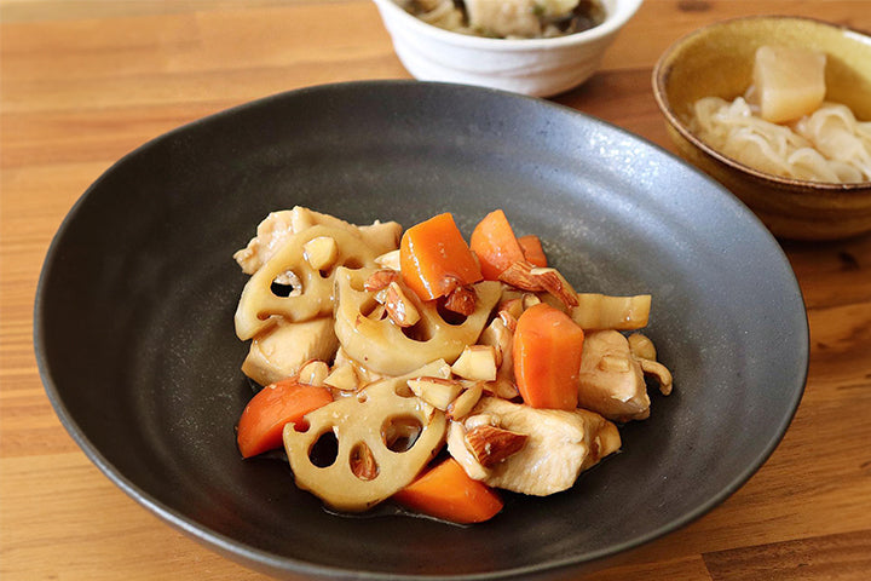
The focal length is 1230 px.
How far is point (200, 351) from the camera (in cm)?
38.6
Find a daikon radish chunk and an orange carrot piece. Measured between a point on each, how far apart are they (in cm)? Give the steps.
Daikon radish chunk: at (788, 82), depth ≈ 46.7 cm
Orange carrot piece: at (450, 495), depth ≈ 33.7 cm
Offset across the image ≈ 18.7 cm
Depth offset = 46.7 − 33.7 = 13.0 cm
Total distance = √(offset across the image² + depth offset²) = √(18.7² + 13.0²) = 22.8 cm
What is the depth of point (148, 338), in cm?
37.9
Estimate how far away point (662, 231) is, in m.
0.42
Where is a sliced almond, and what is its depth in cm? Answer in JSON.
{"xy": [540, 281], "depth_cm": 37.5}
